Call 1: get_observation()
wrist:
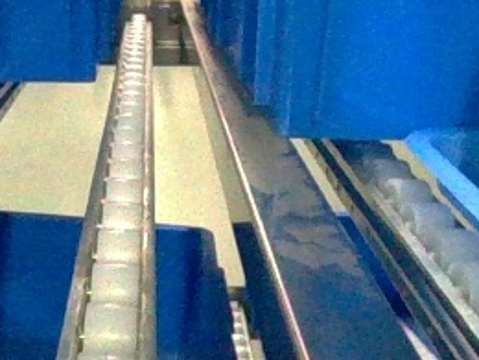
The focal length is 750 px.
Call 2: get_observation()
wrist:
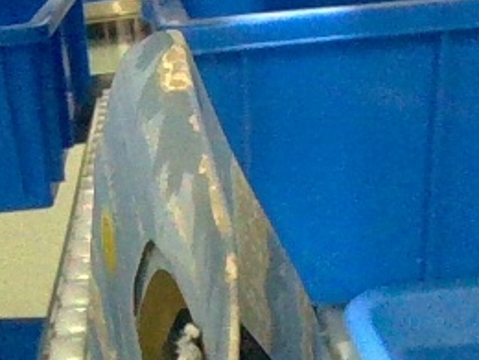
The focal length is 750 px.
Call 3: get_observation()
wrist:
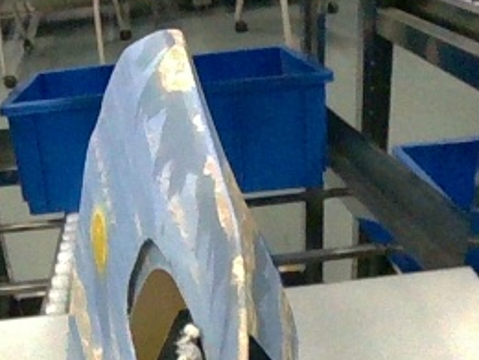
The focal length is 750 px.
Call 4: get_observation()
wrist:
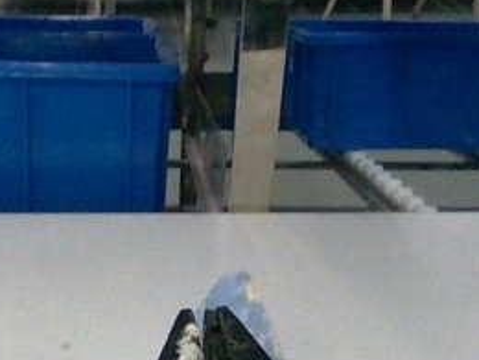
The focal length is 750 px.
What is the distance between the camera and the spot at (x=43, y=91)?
683 mm
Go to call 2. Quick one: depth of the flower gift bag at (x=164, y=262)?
110 mm
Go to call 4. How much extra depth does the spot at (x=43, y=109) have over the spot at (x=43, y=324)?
167 mm
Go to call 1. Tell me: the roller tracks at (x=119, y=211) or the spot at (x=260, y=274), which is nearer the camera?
the spot at (x=260, y=274)
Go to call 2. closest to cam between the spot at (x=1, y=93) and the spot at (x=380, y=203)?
the spot at (x=380, y=203)
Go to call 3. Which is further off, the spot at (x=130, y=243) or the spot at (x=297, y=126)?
the spot at (x=297, y=126)
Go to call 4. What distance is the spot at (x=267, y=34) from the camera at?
620 mm
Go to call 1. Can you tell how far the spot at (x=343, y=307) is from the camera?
286 mm
